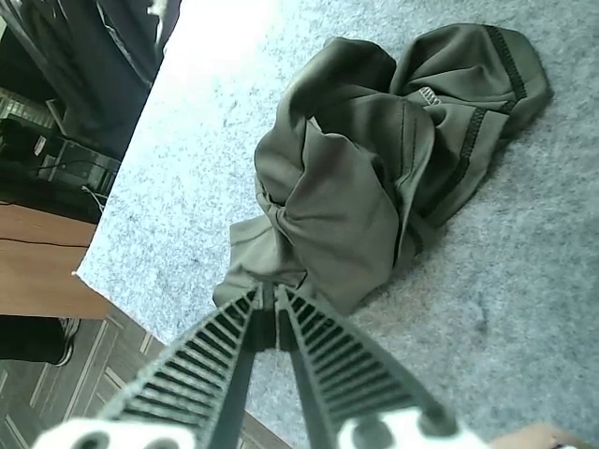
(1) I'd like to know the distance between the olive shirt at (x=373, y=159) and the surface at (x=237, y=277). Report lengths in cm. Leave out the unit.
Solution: 15
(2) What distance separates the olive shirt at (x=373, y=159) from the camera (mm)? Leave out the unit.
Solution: 235
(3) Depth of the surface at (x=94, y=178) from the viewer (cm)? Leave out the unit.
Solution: 149
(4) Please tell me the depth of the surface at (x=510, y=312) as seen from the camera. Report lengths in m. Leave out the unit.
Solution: 0.24
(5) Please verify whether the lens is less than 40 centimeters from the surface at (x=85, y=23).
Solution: No
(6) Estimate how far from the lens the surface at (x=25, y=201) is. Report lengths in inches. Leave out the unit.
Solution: 49
